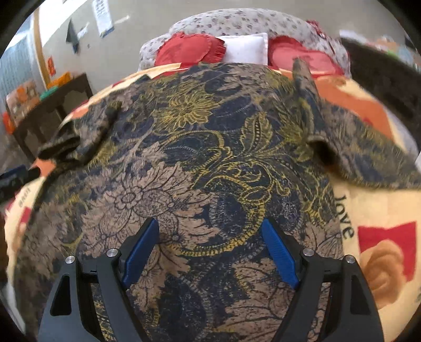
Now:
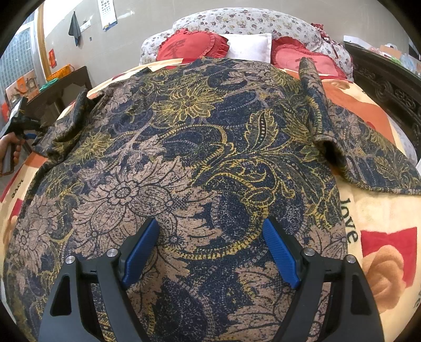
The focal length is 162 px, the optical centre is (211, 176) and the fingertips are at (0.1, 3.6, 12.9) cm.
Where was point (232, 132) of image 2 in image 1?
[229, 137]
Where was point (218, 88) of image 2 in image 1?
[214, 94]
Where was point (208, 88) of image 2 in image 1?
[205, 94]
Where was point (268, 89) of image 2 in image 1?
[263, 92]
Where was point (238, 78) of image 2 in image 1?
[234, 83]
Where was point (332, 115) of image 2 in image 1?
[327, 114]
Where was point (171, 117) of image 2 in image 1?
[170, 124]
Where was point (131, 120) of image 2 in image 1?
[132, 128]
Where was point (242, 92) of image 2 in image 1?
[238, 97]
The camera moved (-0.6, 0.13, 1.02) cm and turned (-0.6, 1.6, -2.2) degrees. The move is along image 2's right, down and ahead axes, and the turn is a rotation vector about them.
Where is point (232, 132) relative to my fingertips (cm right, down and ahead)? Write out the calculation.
Same point in image 1: (229, 137)
Lens distortion: small
Corrected for the turn = (229, 137) rotated by (0.6, -1.6, 2.2) degrees = (226, 136)
Parallax in x = 226 − 232 = -6 px, too small to triangulate
Estimated depth ≈ 16.5 cm
Right of the camera ≈ 2.3 cm
Down from the camera ≈ -4.6 cm
Offset = (right, down, depth) − fingertips = (2.3, -4.6, 16.5) − (0.1, 3.6, 12.9) = (2.2, -8.2, 3.6) cm
Would the fingertips close on that exact spot? no
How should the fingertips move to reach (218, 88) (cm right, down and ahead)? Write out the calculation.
Same point in image 1: (214, 94)
Lens distortion: too large to triangulate
Estimated depth ≈ 20.3 cm
Right of the camera ≈ 1.0 cm
Down from the camera ≈ -12.3 cm
Offset = (right, down, depth) − fingertips = (1.0, -12.3, 20.3) − (0.1, 3.6, 12.9) = (0.9, -15.9, 7.4) cm
Would the fingertips close on that exact spot? no
